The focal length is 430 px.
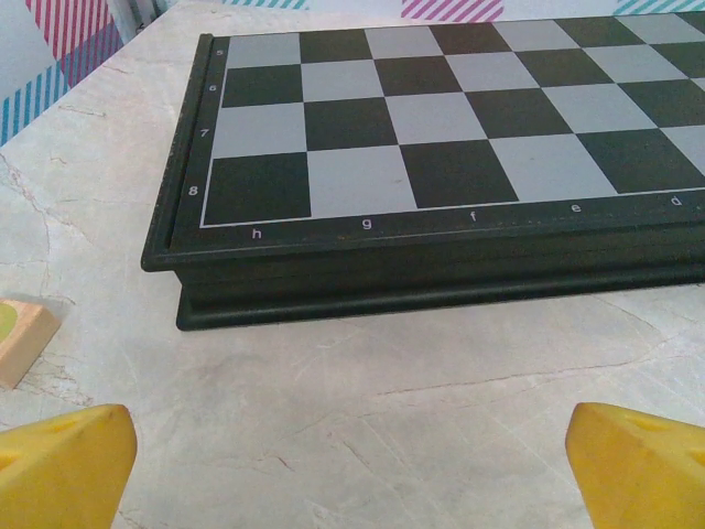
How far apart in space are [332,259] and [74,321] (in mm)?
115

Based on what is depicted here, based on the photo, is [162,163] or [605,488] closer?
[605,488]

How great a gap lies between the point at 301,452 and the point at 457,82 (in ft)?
0.62

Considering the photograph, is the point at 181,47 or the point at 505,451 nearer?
the point at 505,451

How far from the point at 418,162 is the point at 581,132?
0.08 m

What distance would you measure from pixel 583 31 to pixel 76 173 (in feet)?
1.01

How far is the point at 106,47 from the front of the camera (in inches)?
15.97

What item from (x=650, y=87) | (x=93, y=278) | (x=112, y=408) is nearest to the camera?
(x=112, y=408)

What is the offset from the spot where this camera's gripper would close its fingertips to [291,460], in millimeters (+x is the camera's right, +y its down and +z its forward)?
(-19, 30, 52)

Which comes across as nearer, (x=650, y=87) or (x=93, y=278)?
(x=93, y=278)

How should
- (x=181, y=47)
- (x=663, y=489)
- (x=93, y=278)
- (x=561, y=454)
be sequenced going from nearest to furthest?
(x=663, y=489) < (x=561, y=454) < (x=93, y=278) < (x=181, y=47)

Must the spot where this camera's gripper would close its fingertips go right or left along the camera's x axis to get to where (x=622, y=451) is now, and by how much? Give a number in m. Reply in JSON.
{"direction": "right", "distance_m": 0.048}

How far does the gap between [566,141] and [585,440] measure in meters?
0.14

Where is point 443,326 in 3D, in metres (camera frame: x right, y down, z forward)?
(0.040, 0.025, 0.177)

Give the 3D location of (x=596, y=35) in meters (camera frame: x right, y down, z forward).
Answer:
(0.148, -0.136, 0.253)

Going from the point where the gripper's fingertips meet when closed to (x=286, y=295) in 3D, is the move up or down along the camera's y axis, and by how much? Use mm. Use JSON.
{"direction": "up", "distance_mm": 23}

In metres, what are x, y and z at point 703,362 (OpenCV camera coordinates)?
(0.138, 0.037, 0.165)

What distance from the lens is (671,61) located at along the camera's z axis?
23.3 centimetres

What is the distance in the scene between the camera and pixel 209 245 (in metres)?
0.15

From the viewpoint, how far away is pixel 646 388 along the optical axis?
0.16m

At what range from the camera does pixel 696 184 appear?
170 millimetres

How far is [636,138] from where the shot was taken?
189 millimetres

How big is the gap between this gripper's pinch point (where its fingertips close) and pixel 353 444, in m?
0.06

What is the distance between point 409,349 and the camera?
170 millimetres

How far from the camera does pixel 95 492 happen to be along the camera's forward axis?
0.263ft

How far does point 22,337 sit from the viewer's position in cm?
16.2
